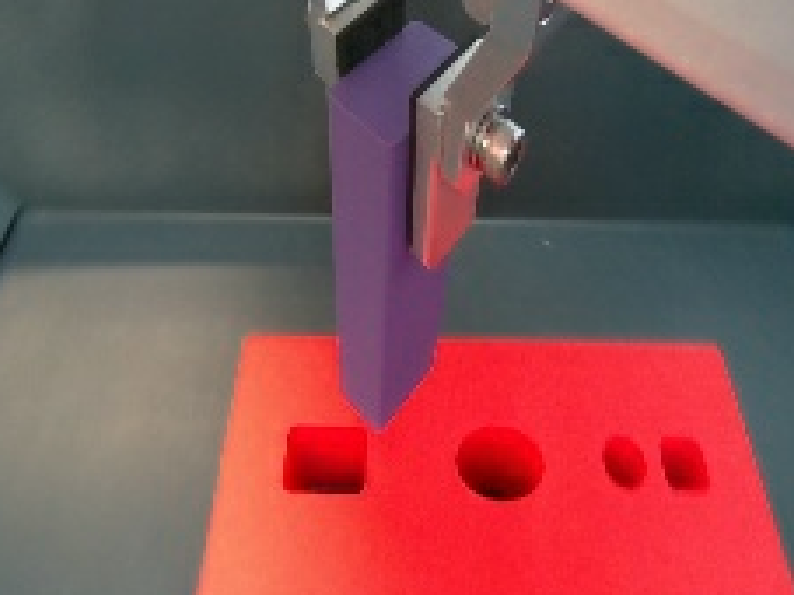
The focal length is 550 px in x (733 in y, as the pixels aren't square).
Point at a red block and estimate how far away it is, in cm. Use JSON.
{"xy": [592, 526], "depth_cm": 21.9}
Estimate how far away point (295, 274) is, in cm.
35.0
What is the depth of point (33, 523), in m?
0.279
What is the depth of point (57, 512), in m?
0.281
